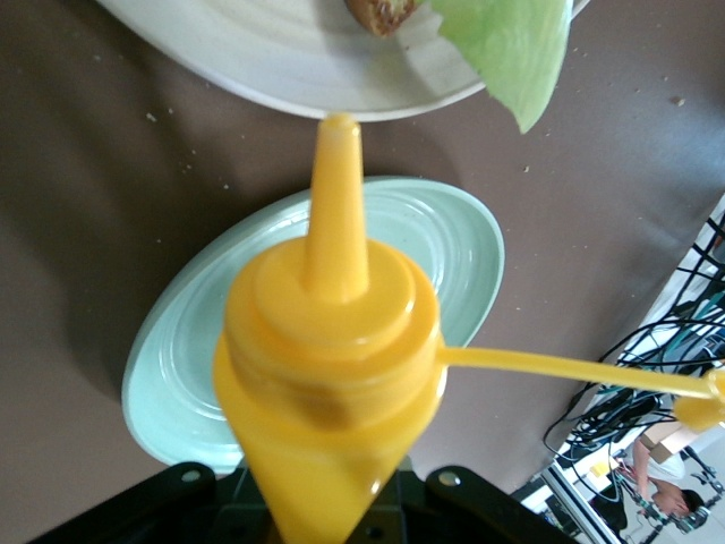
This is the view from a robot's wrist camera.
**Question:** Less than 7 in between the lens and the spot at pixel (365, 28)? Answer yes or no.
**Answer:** yes

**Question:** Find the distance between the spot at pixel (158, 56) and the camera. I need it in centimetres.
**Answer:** 12.6 cm

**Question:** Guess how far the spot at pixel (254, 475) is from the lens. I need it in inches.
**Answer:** 4.1 in

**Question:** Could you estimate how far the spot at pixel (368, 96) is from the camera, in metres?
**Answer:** 0.142 m

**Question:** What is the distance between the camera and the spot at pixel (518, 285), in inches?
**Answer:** 13.2 in

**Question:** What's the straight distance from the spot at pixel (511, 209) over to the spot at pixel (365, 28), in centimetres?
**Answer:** 15.8 cm

